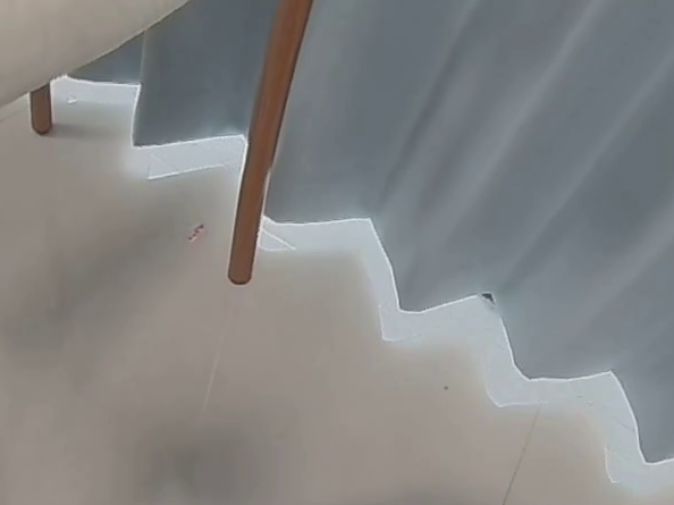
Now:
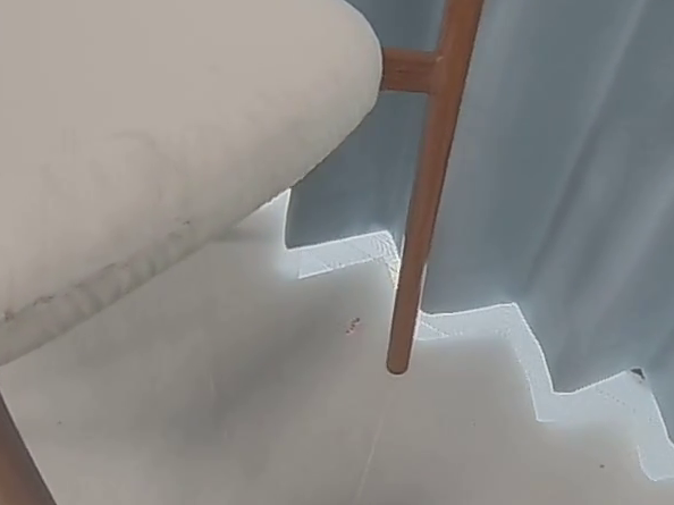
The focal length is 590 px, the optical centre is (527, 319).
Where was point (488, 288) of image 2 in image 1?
[341, 201]
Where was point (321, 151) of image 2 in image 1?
[143, 21]
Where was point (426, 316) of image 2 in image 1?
[272, 224]
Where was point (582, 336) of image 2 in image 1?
[430, 254]
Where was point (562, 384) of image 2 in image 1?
[409, 303]
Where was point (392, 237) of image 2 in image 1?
[243, 140]
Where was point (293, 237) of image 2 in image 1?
[142, 136]
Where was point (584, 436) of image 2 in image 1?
[430, 358]
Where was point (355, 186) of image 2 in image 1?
[211, 85]
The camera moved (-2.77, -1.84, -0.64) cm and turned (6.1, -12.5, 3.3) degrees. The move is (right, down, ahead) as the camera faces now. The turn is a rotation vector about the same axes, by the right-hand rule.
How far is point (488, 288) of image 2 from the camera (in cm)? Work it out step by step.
Same point in image 1: (341, 201)
Lens distortion: too large to triangulate
Estimated depth ≈ 76.0 cm
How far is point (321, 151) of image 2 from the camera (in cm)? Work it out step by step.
Same point in image 1: (143, 21)
Lens distortion: too large to triangulate
Estimated depth ≈ 27.8 cm
